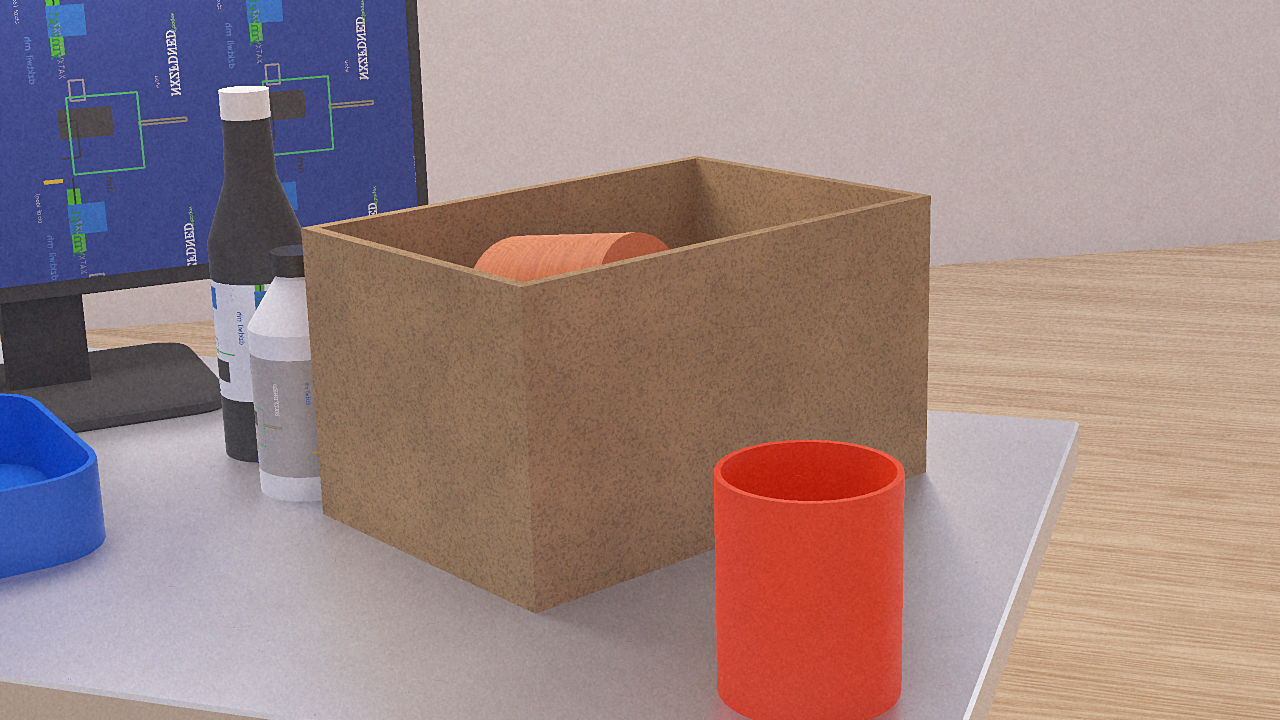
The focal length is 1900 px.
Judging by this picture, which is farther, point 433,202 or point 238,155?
point 433,202

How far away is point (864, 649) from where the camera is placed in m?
0.83

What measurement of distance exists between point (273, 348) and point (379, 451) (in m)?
0.11

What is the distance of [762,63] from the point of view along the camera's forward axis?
407.8 centimetres

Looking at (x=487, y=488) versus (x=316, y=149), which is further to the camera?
(x=316, y=149)

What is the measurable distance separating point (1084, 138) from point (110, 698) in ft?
12.05

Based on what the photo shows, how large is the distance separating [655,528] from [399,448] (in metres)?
0.15

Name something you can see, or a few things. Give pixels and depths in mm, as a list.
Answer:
- mug (809, 580): 813 mm

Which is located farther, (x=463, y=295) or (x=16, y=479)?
(x=16, y=479)

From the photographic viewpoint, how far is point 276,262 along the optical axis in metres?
1.10

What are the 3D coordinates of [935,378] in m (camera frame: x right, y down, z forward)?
(0.536, 0.034, 3.446)

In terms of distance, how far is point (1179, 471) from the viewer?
293.8cm

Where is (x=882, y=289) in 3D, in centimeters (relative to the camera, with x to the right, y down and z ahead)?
(13.9, -4.0, 108.8)

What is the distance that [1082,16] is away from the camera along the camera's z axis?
4.20 meters

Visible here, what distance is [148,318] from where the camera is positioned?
395.4cm

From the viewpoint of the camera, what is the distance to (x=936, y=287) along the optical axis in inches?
161.07

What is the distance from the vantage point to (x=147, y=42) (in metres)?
1.30

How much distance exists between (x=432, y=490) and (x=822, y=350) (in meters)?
0.23
